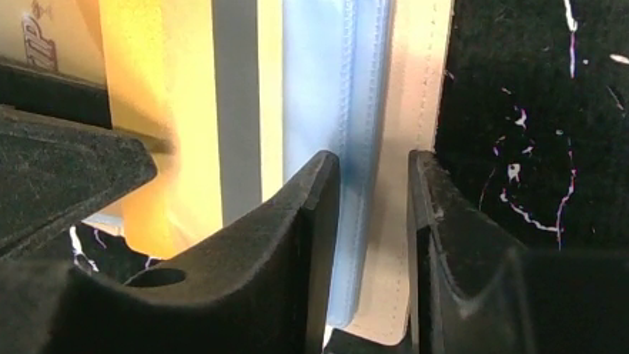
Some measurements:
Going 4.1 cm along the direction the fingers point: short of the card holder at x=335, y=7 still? no
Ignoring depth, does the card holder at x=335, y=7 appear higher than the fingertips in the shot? Yes.
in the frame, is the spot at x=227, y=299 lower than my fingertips Yes.
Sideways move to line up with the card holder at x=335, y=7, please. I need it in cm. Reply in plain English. 0.7 cm left, more or less.
